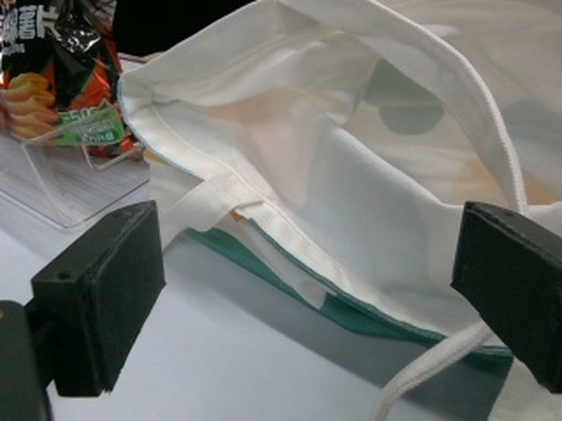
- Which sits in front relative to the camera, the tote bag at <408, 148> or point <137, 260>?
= point <137, 260>
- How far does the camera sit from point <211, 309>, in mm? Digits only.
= 229
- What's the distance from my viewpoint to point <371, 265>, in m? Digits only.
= 0.205
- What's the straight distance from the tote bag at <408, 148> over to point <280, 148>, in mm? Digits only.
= 111
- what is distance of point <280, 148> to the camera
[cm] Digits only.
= 26.2
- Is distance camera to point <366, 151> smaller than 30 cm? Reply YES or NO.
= YES
